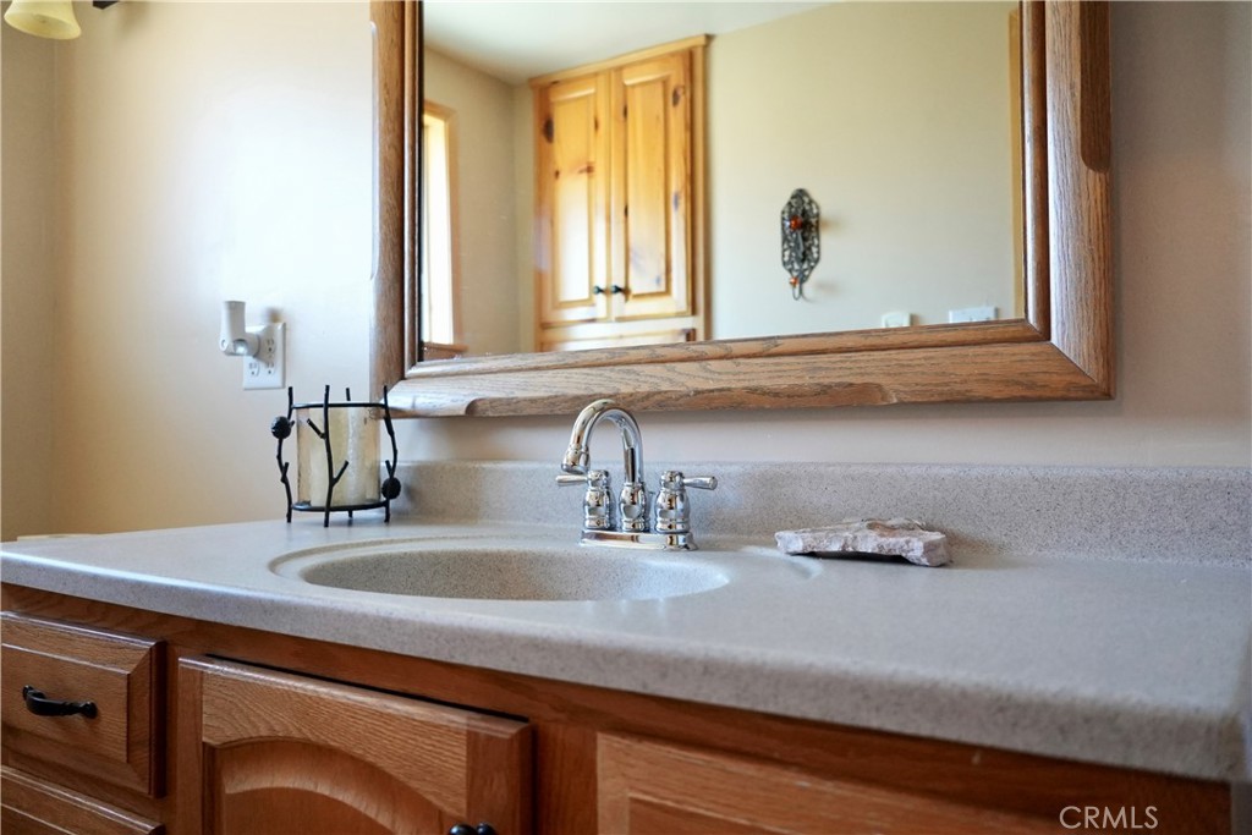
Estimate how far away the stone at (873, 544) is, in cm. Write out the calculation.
Edges: (775, 533), (948, 548)
Real size ≈ 17.4 cm
Size in the image = sqrt((948 - 775)^2 + (548 - 533)^2) = 174 px
Focal length ≈ 970 px
Distance = focal length * real size / size in the image = 970 * 17.4 / 174 = 97.0 cm
